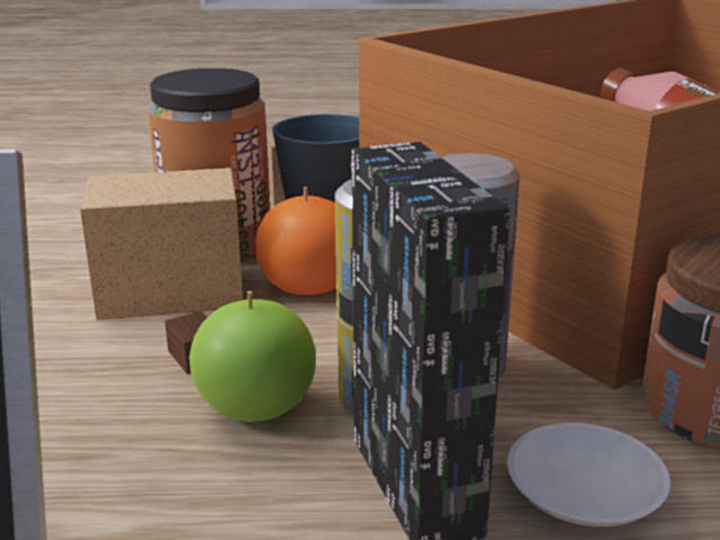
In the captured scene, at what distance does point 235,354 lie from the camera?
0.483 metres

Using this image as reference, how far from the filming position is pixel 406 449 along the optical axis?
0.413m

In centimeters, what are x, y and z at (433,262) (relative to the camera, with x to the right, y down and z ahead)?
(2.9, -0.3, 35.7)

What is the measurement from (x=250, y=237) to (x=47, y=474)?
27.5 cm

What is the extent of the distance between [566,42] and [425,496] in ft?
1.665

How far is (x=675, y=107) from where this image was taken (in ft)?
1.603

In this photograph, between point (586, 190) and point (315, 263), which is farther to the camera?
point (315, 263)

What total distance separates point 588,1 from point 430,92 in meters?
1.351

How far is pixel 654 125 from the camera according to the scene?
1.567 feet

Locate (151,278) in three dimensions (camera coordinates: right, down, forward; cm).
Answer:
(-14.3, 0.6, 62.3)

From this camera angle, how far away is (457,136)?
60.3 cm

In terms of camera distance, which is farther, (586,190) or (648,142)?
(586,190)

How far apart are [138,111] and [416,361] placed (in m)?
0.823

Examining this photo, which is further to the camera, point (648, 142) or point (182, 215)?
point (182, 215)

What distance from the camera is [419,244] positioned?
36.1 centimetres

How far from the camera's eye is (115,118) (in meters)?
1.089

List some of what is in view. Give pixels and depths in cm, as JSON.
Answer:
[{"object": "bowl", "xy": [588, 474], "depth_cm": 46.7}, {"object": "box", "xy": [162, 242], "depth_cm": 61.4}]

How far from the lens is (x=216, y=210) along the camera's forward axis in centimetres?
61.1
